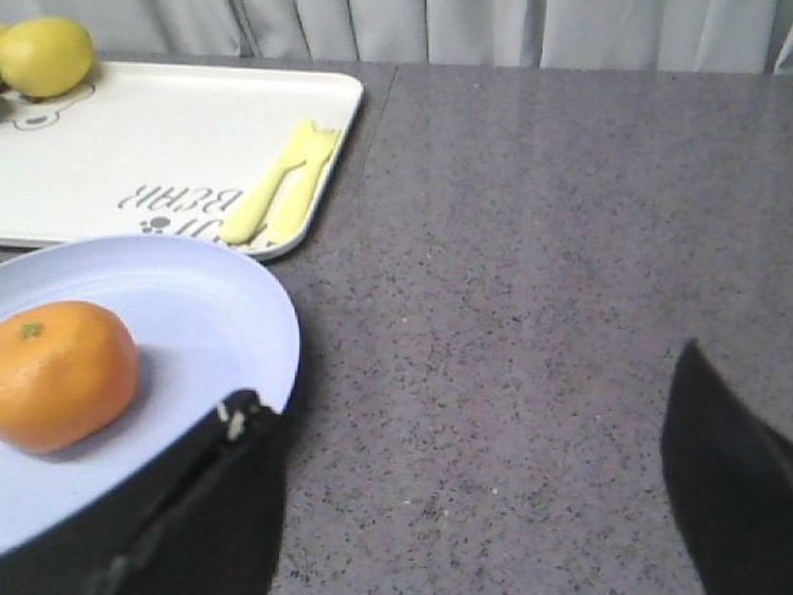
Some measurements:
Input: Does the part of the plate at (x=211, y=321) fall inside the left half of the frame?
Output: yes
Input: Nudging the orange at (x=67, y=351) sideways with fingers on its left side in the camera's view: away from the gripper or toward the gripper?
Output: toward the gripper
